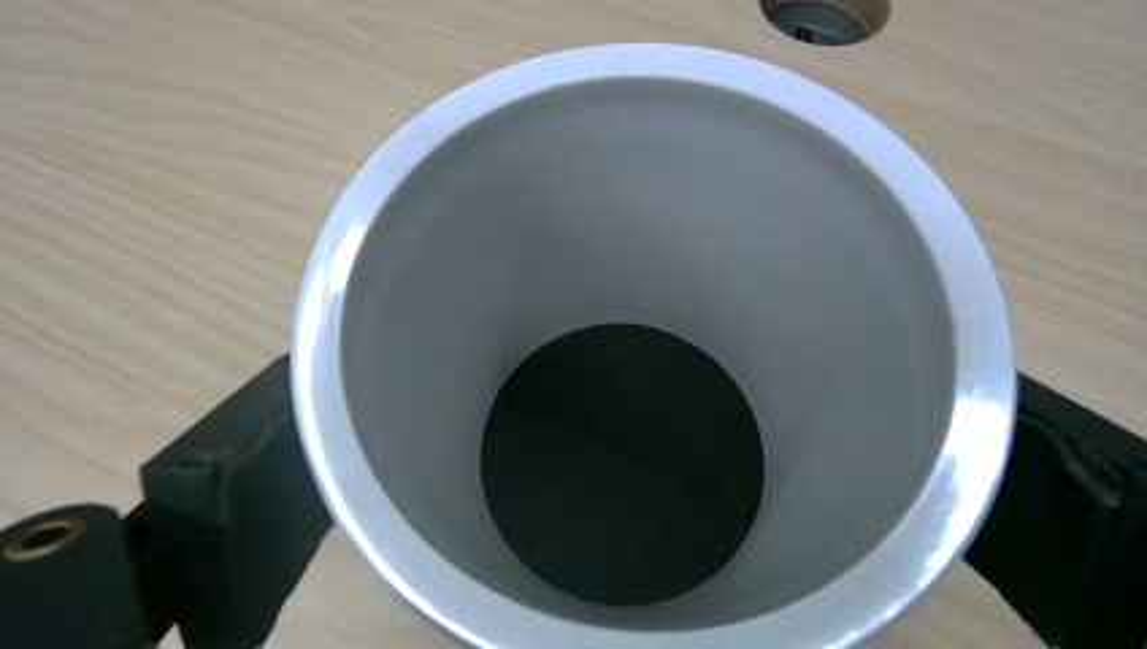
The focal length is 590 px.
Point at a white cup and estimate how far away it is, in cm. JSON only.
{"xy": [650, 185], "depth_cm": 9.2}
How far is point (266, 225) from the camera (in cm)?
19.8
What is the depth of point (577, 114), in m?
0.081
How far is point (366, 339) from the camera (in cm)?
7.4
